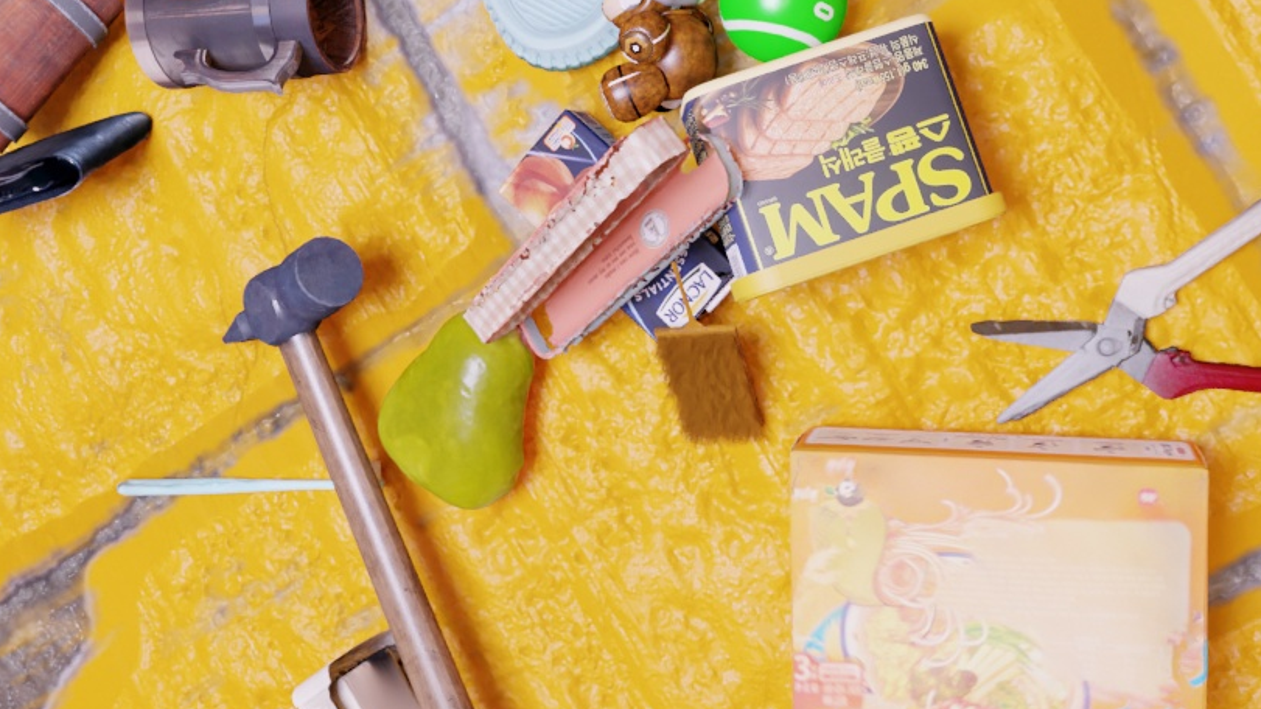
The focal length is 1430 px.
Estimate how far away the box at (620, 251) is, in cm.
71.0
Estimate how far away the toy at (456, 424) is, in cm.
79.7
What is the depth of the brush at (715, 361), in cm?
73.7
